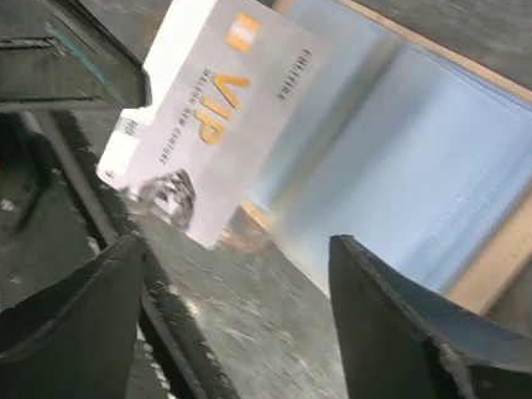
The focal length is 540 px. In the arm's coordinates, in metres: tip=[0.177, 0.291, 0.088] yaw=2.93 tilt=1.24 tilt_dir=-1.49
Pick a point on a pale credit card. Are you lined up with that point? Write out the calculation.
Pale credit card: pixel (233, 62)
Spot straight below the gripper: (369, 267)
Error right in the image ≈ -0.019 m
Error up in the image ≈ 0.072 m
Image right, in the arm's axes = (cos(yaw), sin(yaw)) = (cos(2.93), sin(2.93)) = (-0.978, 0.210)
Image up, in the arm's axes = (-sin(yaw), cos(yaw)) = (-0.210, -0.978)
Move = error right × image right + error up × image up = -0.019 × (-0.978, 0.210) + 0.072 × (-0.210, -0.978) = (0.003, -0.074) m
New position = tip + move = (0.177, 0.291) + (0.003, -0.074) = (0.180, 0.217) m
Length of the move = √(0.003² + (-0.074)²) = 0.074 m
Lined up (within 0.02 m)? 0.074 ≥ 0.02, so no
